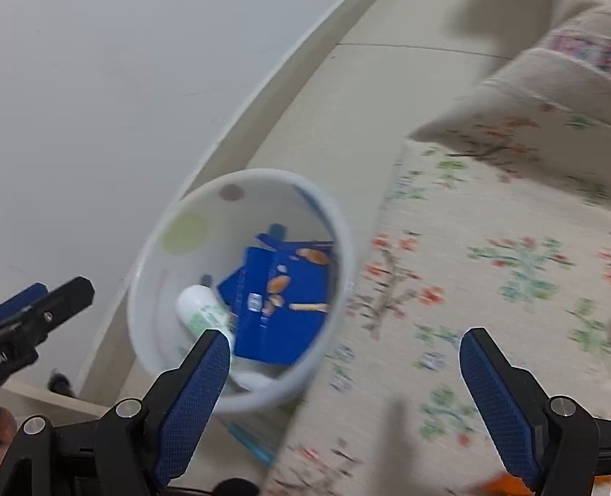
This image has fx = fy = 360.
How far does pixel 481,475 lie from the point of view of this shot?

0.131 metres

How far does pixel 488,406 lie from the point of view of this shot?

0.083 metres

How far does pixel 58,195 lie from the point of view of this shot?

0.465 metres

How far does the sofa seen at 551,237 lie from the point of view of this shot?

0.169 metres

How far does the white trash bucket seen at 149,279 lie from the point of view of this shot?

0.290 metres

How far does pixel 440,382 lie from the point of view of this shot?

0.159 metres

